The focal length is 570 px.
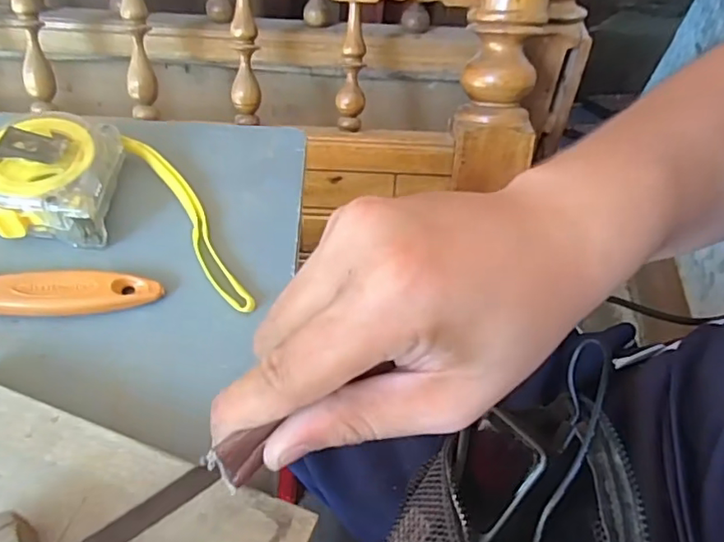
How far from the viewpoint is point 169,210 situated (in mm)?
292

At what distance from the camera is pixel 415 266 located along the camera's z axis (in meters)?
0.16

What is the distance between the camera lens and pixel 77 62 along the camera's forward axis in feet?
2.28

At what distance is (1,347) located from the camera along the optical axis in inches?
9.48

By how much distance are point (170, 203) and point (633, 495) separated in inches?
10.39

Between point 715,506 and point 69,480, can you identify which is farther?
point 715,506

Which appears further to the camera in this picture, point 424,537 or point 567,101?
point 567,101

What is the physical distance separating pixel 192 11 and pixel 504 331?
64.3 cm

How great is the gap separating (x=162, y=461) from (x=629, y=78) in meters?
1.41

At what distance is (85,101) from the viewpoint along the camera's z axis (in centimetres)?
73.2

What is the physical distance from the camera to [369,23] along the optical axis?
67.5 centimetres

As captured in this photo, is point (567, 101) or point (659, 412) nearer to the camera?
point (659, 412)

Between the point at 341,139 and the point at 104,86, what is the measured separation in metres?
0.34

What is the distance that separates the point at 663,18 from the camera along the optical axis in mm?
1220

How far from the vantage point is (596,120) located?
138.6cm

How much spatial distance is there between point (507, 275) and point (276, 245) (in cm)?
14.6

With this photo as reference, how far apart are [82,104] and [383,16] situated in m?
0.40

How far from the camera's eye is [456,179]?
0.61 m

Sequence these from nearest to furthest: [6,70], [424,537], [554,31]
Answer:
[424,537] < [554,31] < [6,70]

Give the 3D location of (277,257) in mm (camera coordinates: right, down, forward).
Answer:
(-43, -6, 284)

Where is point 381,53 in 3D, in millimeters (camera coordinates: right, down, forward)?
(20, -243, 658)

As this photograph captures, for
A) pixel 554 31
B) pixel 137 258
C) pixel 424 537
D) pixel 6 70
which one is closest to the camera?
pixel 137 258

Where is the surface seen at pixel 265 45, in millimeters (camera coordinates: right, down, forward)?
(-110, -253, 654)
